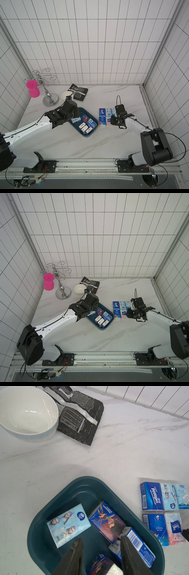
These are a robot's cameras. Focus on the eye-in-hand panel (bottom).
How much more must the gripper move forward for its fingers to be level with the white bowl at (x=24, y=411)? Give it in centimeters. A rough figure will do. 23cm along the approach axis.
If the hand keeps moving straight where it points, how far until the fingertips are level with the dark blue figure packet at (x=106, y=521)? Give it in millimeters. The dark blue figure packet at (x=106, y=521) is 104mm ahead.
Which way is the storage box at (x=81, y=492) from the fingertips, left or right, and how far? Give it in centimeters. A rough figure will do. Around 4cm left.
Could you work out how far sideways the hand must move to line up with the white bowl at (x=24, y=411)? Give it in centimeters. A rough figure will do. About 18cm left, I think.
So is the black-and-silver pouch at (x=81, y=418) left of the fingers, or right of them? Easy: left.
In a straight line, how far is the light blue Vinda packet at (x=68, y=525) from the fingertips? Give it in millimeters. Something like 130mm.
